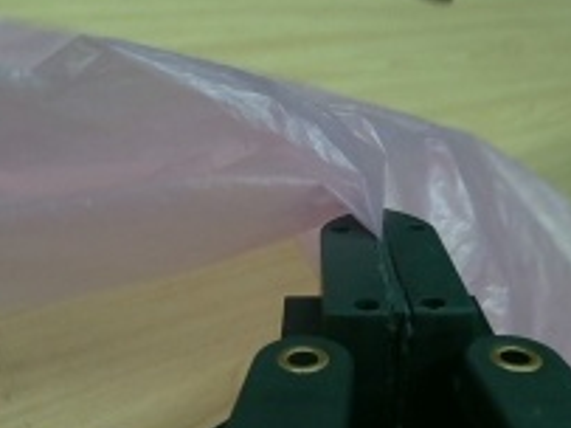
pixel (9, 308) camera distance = 21 cm
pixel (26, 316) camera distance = 21 cm
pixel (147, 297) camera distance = 22 cm
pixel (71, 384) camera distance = 19 cm
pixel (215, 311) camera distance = 22 cm
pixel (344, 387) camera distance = 7 cm
